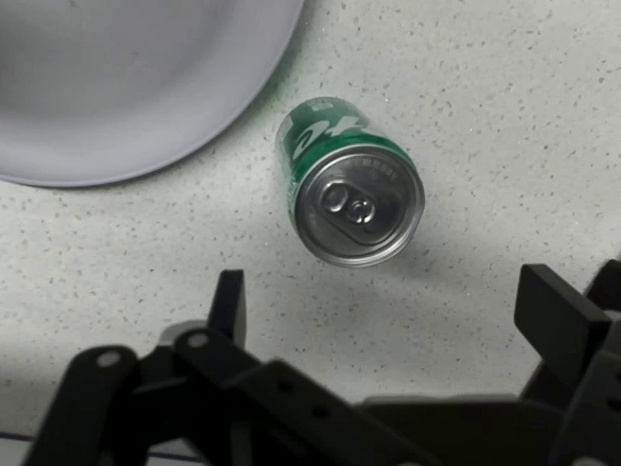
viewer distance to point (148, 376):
4.3 inches
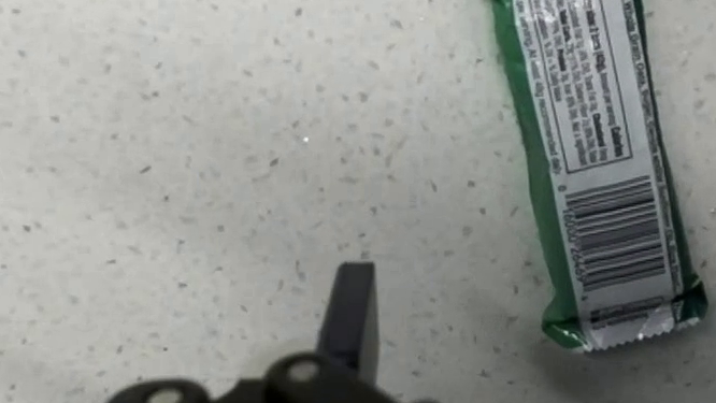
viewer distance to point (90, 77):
9.6 inches
